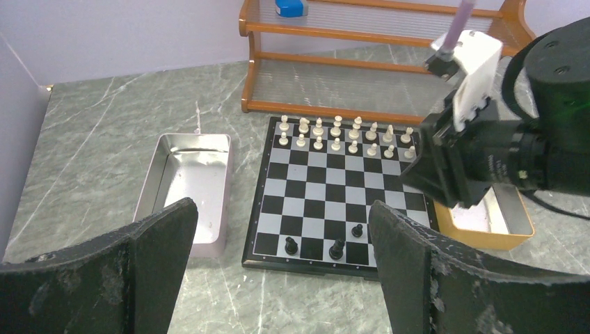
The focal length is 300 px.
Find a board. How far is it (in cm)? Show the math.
Location: (320, 187)
Edge pixels: (256, 190), (433, 207)
Span in the image = sqrt((433 - 256)**2 + (207 - 190)**2) = 178 px
True span ~ 27.8 cm
Distance = focal length * true span / span in the image = 300 * 27.8 / 178 = 46.9 cm
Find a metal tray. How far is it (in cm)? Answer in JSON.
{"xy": [189, 172], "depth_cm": 50.5}
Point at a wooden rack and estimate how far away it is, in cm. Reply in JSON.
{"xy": [400, 31], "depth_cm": 52.3}
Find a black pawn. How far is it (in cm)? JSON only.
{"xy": [337, 250], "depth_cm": 40.4}
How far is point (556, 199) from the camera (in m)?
0.509
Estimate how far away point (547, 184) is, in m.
0.225
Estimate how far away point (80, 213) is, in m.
0.448
